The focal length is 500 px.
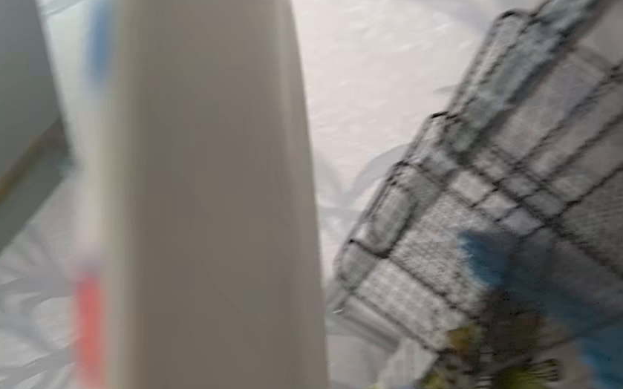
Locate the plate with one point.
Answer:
(203,229)

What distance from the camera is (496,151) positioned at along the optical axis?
0.534m

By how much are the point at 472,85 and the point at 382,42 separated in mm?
99

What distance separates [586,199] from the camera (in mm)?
559

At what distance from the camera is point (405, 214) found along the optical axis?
0.676 m

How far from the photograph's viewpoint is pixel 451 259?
69.6cm

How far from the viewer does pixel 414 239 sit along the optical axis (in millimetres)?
709

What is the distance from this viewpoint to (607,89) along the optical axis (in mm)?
459

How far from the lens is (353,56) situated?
0.550 metres

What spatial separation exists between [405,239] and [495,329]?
0.661 ft

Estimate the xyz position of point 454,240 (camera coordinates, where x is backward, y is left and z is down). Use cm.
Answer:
(-67.4, -19.0, 5.9)

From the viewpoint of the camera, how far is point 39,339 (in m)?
0.792

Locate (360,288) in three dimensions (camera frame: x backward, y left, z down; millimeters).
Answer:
(-860, -83, 153)
